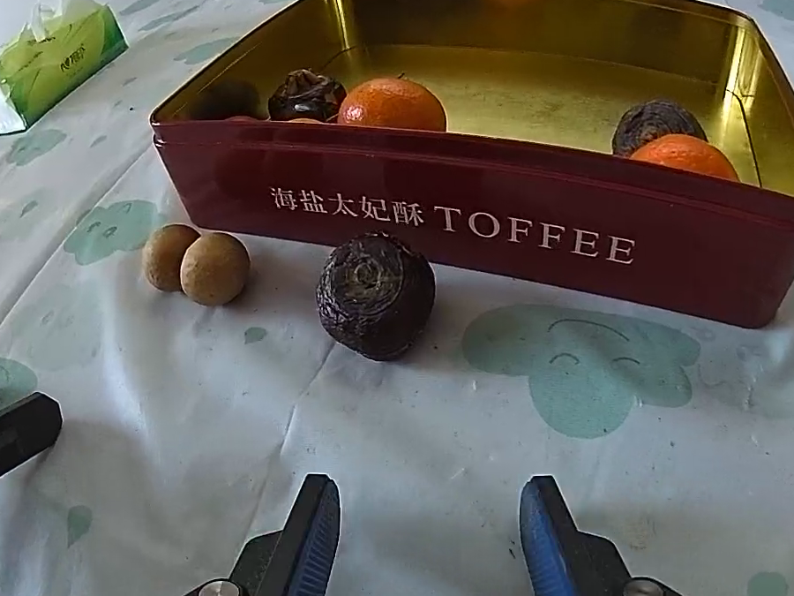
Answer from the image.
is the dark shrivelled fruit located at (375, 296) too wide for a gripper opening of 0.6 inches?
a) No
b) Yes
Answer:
b) Yes
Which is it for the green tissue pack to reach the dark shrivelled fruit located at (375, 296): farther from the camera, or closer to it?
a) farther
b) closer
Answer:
b) closer
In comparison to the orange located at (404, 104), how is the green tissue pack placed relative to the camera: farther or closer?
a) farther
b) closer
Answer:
a) farther
